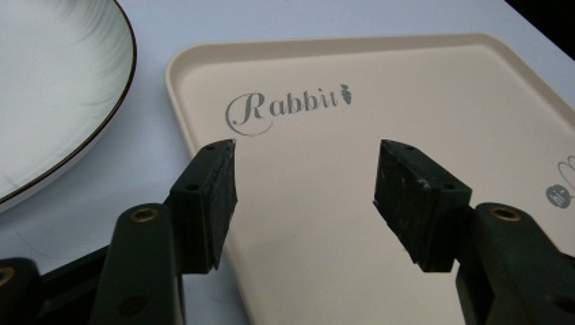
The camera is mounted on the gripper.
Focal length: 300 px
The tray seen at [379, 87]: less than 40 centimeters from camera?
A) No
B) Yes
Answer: B)
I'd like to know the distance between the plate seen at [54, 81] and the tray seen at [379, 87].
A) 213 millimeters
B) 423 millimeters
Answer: A)
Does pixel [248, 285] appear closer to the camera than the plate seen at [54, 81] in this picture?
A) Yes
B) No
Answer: A)
